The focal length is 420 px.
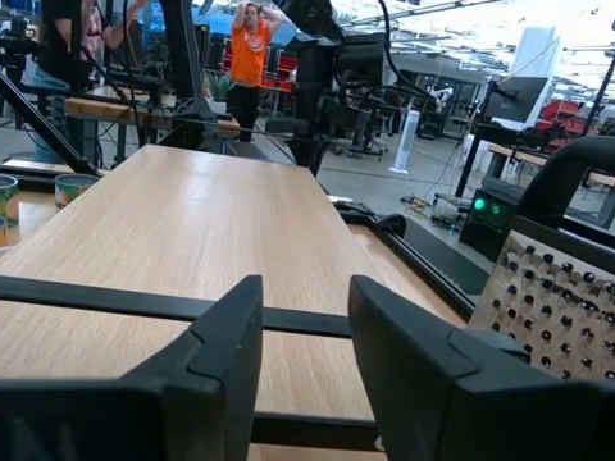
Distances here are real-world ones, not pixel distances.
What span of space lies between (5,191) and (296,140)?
40.6 centimetres

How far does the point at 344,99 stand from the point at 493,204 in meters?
3.11

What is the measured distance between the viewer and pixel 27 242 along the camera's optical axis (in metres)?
0.20

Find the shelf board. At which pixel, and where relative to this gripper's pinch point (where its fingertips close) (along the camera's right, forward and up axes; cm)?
(156, 243), offset (-8.7, 12.2, 1.1)

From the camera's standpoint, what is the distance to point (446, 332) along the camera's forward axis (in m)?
0.08

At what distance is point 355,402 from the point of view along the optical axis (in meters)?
0.14

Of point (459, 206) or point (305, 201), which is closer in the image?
point (305, 201)

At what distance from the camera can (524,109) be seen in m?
3.54

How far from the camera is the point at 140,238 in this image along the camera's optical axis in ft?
0.76

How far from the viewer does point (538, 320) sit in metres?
0.30

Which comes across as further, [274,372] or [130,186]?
[130,186]

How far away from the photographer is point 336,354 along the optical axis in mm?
166

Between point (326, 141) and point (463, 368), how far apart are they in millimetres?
601

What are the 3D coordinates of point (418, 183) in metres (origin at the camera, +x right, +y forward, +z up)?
(1.064, 4.133, 0.454)

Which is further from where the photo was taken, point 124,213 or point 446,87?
point 446,87

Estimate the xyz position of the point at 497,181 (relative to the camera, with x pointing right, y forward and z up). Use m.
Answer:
(1.548, 3.535, 0.405)

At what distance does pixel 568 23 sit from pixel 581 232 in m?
4.58

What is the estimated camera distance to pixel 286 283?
221 millimetres
